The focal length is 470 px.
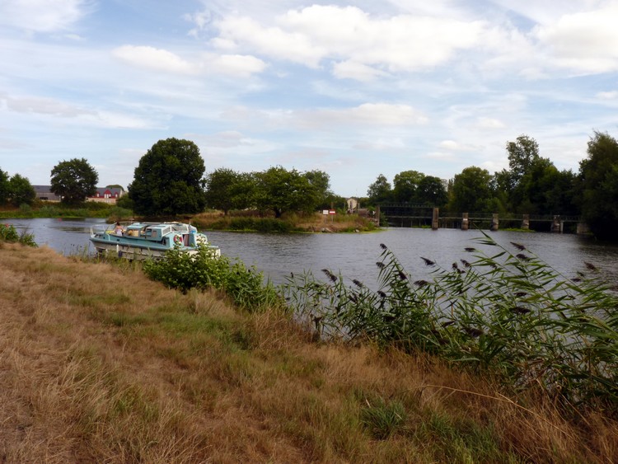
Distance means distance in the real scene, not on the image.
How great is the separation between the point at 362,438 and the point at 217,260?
8.98 meters

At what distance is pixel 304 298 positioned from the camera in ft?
34.2

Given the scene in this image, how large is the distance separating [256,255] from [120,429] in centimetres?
2466

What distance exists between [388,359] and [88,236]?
3740 centimetres

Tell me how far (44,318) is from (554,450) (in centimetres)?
609

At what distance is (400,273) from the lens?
7684 millimetres

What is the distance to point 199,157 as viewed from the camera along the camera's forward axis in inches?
2532

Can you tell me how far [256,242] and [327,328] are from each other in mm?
29593

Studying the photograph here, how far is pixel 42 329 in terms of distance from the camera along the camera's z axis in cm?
580

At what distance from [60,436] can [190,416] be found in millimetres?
934

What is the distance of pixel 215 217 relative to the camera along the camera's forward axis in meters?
59.4

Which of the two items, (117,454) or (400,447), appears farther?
(400,447)

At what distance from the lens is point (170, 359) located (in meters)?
5.43

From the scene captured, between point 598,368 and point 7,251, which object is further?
point 7,251

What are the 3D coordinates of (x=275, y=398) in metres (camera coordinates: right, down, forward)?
(-0.32, 1.57, 4.41)

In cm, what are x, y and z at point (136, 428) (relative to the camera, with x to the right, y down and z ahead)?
(-122, 139, 329)

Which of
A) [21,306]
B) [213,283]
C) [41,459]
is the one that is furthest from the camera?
[213,283]

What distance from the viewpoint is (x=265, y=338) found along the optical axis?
674cm

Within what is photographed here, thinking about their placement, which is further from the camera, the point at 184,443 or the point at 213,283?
the point at 213,283

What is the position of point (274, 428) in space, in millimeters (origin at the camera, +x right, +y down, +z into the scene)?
(-283, 1627, 3857)

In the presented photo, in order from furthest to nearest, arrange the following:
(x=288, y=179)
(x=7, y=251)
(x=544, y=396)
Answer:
1. (x=288, y=179)
2. (x=7, y=251)
3. (x=544, y=396)

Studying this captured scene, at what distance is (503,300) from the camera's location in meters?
6.40

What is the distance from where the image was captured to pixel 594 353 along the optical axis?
4980 millimetres
